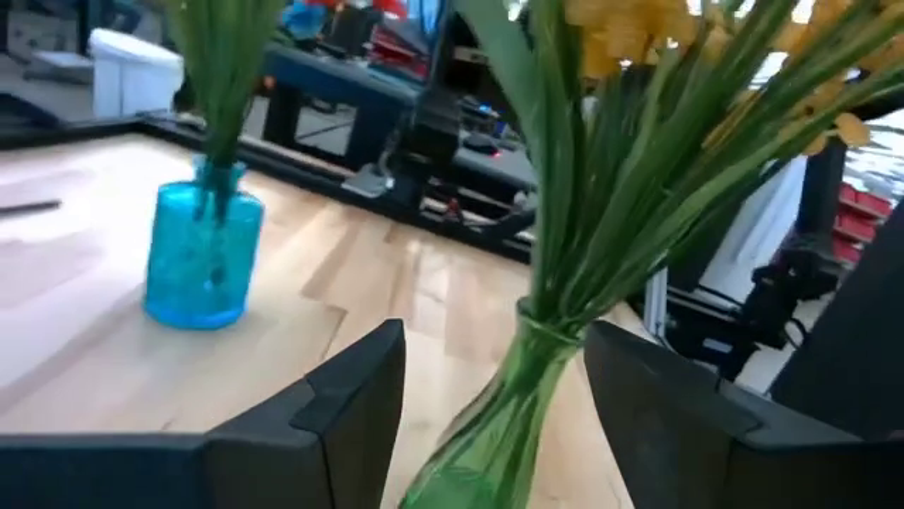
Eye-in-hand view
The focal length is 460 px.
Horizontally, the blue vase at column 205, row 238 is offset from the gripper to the left.
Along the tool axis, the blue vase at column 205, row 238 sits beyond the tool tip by 6.8 in.
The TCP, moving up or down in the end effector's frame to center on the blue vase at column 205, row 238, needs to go 1.1 in down.
